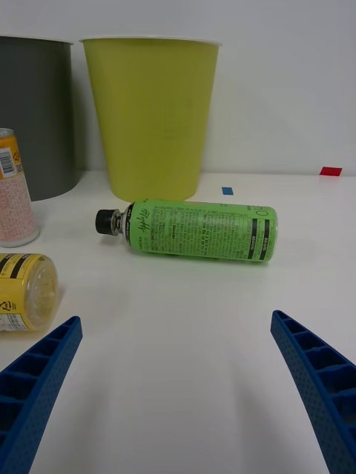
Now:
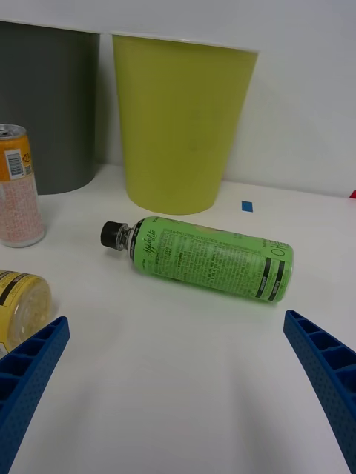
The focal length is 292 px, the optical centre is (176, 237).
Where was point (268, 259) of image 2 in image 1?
[254, 220]
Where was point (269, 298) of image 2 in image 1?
[260, 257]
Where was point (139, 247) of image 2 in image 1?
[134, 226]
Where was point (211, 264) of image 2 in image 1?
[203, 232]
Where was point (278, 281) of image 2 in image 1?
[266, 238]
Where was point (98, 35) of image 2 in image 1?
[69, 45]
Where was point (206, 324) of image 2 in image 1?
[206, 288]
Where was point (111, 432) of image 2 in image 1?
[134, 383]
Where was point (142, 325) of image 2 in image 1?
[146, 295]
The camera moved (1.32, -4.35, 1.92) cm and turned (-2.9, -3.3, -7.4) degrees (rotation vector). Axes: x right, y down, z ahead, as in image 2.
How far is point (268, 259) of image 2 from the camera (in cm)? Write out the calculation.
In image 1: (254, 220)
Lens distortion: small
Without the rotation = (254, 220) rotated by (2.9, 3.3, 7.4) degrees = (275, 216)
Disparity in y = 216 - 259 = -43 px
Pixels from centre = 216 - 237 = -21 px
Depth = (focal length * move down - pixels from centre * move ahead) / disparity = (292 * (-4.35) - (-21) * 1.92) / (-43) = (-1270.2 - (-40.32)) / (-43) = -1229.88 / (-43) = 28.6 cm
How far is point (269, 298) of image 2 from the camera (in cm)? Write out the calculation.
In image 1: (260, 257)
Lens distortion: small
Without the rotation = (260, 257) rotated by (2.9, 3.3, 7.4) degrees = (276, 254)
Disparity in y = 254 - 298 = -44 px
Pixels from centre = 254 - 237 = 17 px
Depth = (focal length * move down - pixels from centre * move ahead) / disparity = (292 * (-4.35) - 17 * 1.92) / (-44) = (-1270.2 - 32.64) / (-44) = -1302.84 / (-44) = 29.6 cm
